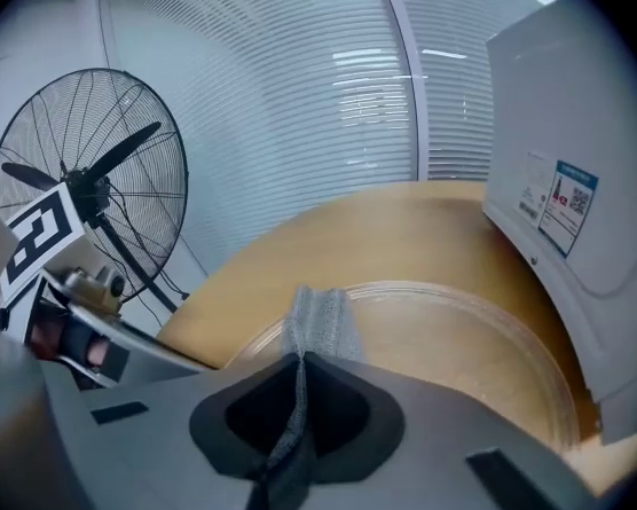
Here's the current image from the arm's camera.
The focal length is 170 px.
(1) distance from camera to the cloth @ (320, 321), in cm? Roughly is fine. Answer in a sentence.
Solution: The cloth @ (320, 321) sits 12 cm from the camera.
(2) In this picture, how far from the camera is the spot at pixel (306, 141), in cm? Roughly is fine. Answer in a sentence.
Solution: The camera sees the spot at pixel (306, 141) at a depth of 49 cm.
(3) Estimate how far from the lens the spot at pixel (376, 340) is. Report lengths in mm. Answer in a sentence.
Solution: The spot at pixel (376, 340) sits 115 mm from the camera.
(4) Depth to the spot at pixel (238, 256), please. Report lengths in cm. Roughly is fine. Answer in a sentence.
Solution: The camera sees the spot at pixel (238, 256) at a depth of 26 cm.
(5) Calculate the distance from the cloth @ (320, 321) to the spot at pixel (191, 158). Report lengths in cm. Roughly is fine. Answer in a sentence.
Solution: The cloth @ (320, 321) and the spot at pixel (191, 158) are 78 cm apart.
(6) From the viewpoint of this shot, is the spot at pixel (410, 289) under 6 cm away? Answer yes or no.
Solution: No.
